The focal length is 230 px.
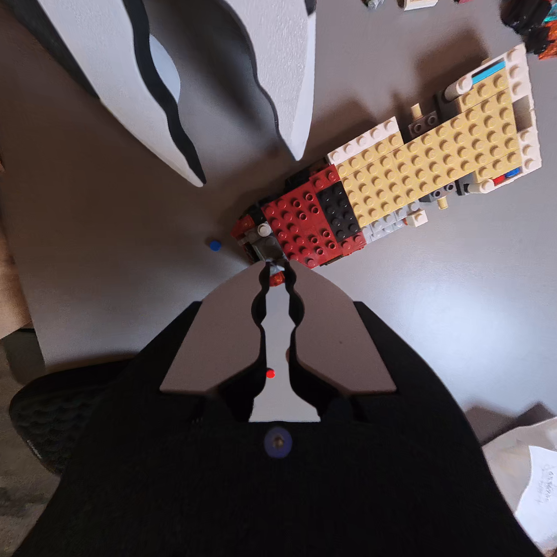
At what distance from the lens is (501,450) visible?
0.701ft

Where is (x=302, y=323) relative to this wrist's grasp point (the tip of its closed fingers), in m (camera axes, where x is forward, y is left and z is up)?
(-0.060, -0.009, -0.025)

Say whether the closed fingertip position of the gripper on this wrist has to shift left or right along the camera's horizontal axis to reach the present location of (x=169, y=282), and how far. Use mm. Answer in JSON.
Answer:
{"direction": "left", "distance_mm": 85}

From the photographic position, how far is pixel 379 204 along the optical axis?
14.4cm

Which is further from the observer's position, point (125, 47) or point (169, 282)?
point (169, 282)

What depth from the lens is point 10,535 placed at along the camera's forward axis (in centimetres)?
162.4

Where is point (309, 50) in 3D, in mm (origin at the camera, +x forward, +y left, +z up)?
(88, -12, 85)

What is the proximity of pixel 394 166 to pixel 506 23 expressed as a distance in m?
0.094

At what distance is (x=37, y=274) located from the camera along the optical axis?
182 mm

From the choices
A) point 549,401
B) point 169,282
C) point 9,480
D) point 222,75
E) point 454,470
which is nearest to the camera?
point 454,470

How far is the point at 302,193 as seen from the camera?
0.447ft

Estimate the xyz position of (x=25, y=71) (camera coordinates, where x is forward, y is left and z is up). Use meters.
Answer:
(0.139, 0.151, 0.124)

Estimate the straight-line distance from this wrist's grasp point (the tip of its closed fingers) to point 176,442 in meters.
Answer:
0.106

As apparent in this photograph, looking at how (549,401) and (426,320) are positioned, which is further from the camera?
(549,401)

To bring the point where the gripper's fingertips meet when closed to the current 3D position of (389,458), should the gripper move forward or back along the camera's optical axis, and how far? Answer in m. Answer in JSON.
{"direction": "back", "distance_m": 0.097}

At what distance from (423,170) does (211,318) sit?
14.3 cm

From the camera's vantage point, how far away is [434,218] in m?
0.164

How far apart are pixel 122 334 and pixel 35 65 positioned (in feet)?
0.605

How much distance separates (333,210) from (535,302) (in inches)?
7.30

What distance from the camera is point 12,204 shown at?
16.5cm

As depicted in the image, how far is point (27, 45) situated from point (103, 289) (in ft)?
0.501

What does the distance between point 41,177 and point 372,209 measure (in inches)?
8.72

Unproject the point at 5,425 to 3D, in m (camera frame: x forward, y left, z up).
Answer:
(1.291, 1.509, -0.810)

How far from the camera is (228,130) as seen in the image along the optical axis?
14.9cm

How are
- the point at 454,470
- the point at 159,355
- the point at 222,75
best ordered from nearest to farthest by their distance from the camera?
the point at 454,470, the point at 159,355, the point at 222,75

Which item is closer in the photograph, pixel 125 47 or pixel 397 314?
pixel 125 47

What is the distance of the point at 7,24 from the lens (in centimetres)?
13.2
